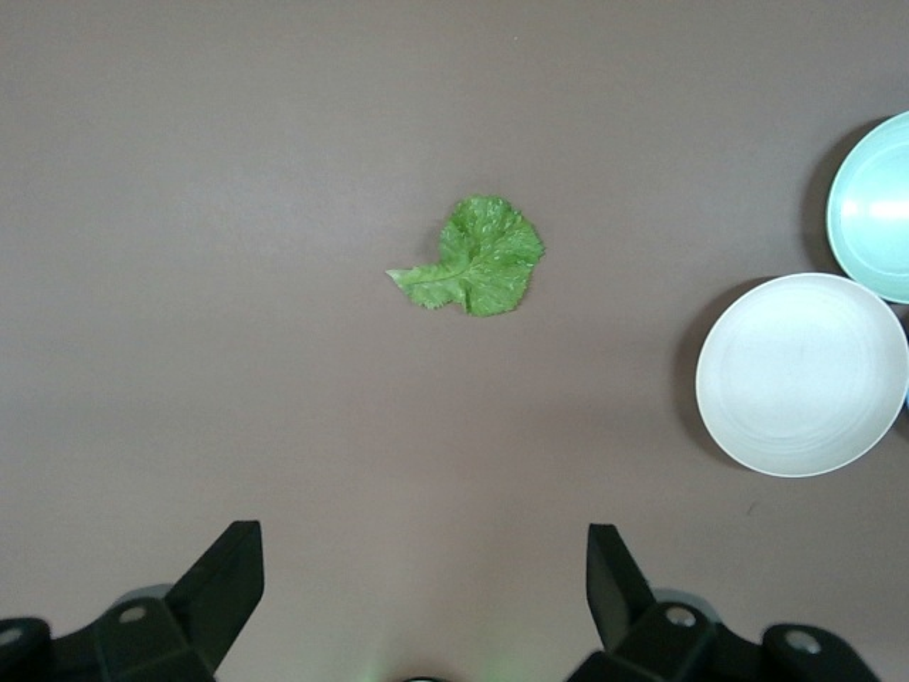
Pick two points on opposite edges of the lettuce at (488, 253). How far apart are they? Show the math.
Physical span ≈ 14.2 cm
Edge pixels: (431, 307), (525, 219)
Span in pixels = √((525 − 431)² + (307 − 219)²) = 129 px
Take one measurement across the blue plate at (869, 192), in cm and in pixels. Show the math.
Physical span ≈ 15.4 cm
Edge pixels: (867, 135), (867, 286)
Span in pixels = 286 − 135 = 151 px
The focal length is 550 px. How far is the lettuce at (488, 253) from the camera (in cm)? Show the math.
Distance from the camera = focal length × physical span ÷ span in pixels = 550 × 14.2 ÷ 129 = 60.5 cm
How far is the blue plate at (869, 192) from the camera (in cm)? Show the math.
Distance from the camera = focal length × physical span ÷ span in pixels = 550 × 15.4 ÷ 151 = 56.1 cm
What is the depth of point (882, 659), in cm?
66.3
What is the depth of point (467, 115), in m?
0.592
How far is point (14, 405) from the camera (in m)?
0.666
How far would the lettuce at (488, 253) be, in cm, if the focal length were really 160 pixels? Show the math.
Distance from the camera = focal length × physical span ÷ span in pixels = 160 × 14.2 ÷ 129 = 17.6 cm
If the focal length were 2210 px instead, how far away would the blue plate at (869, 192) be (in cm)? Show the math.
Distance from the camera = focal length × physical span ÷ span in pixels = 2210 × 15.4 ÷ 151 = 225.4 cm
